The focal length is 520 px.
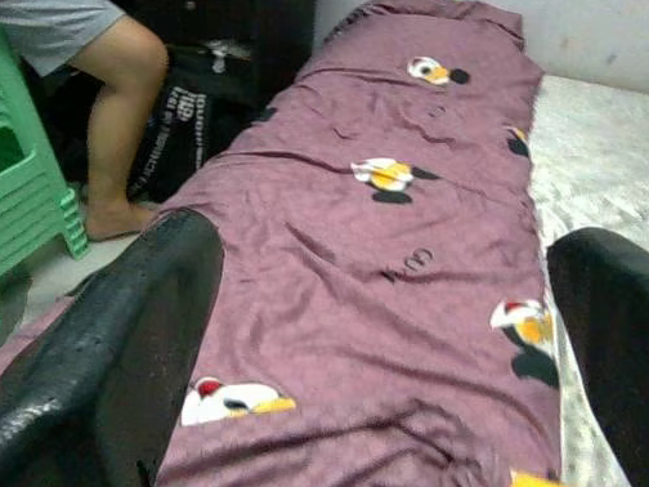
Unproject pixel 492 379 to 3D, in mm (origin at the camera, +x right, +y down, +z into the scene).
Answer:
(153, 123, 480)

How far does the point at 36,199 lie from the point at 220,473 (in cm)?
82.8

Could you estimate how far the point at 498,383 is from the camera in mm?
477

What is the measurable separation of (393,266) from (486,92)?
0.625 metres

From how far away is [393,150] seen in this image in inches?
33.22

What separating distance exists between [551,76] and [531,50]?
8.5cm

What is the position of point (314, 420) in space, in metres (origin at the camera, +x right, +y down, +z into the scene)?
(-0.007, 0.131, 0.398)

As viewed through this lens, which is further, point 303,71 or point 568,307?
point 303,71

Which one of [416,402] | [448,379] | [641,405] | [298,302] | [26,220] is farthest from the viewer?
[26,220]

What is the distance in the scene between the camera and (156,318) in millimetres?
73

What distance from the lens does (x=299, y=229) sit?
63.9 centimetres

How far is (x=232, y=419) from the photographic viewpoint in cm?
39.9

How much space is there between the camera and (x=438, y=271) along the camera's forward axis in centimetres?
61.0

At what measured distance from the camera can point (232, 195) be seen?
0.694 metres

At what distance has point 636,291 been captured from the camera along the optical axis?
0.074 meters

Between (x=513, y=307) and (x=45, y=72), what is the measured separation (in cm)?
87.5

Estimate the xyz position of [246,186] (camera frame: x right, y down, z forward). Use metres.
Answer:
(-0.105, -0.077, 0.717)

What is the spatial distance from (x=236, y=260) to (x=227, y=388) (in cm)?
18.0

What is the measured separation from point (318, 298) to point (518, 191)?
0.389m

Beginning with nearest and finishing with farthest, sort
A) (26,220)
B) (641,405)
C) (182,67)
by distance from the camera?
(641,405), (26,220), (182,67)

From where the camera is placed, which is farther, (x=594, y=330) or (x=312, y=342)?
(x=312, y=342)

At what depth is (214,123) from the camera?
1206mm

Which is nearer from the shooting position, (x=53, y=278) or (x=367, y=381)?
(x=367, y=381)
